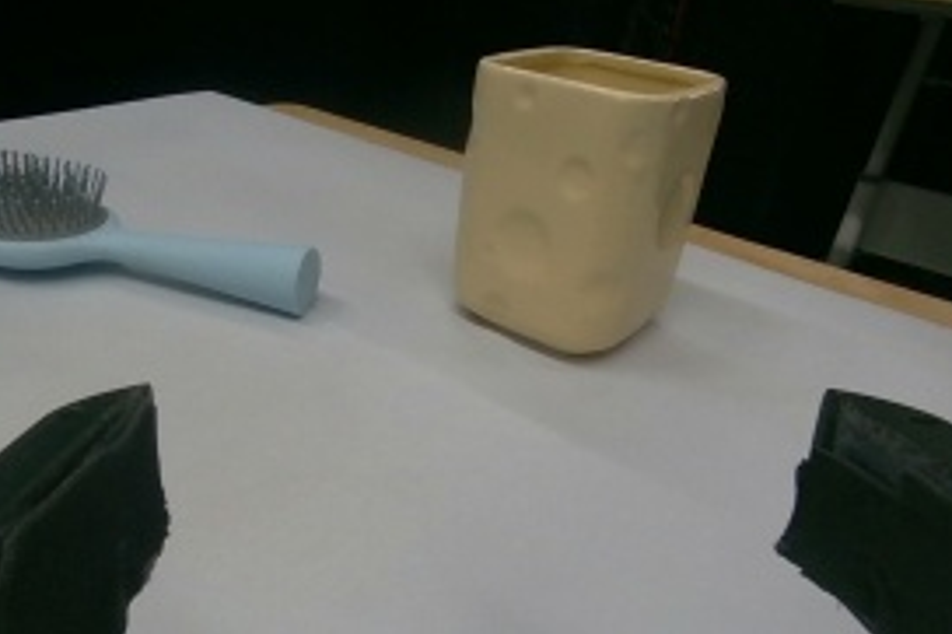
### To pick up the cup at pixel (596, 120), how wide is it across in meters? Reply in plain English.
The breadth of the cup at pixel (596, 120) is about 0.098 m.

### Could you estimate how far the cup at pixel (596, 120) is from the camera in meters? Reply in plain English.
The depth of the cup at pixel (596, 120) is 0.274 m.

